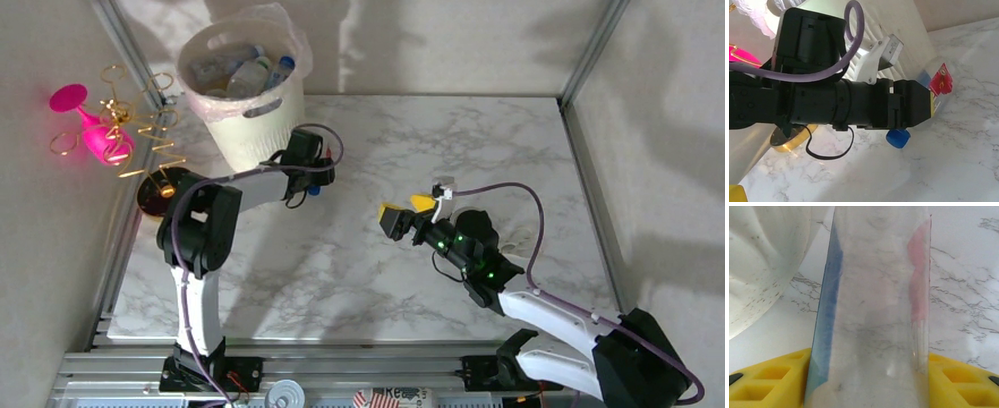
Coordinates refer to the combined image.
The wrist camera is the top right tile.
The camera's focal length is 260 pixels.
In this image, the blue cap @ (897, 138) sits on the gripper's right.
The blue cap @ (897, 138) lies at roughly 35 centimeters from the camera.
